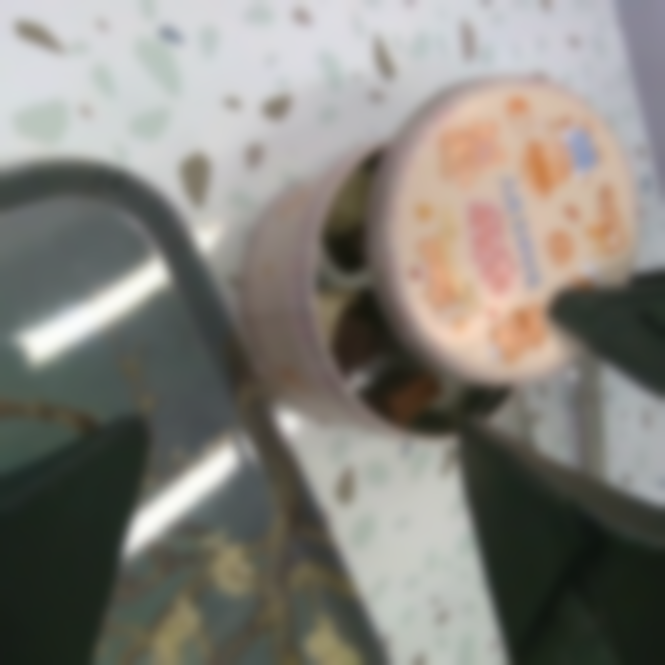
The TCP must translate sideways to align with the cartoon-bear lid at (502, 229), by eight centimetres to the right.
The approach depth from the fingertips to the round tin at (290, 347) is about six centimetres.
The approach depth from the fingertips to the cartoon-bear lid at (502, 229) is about ten centimetres.
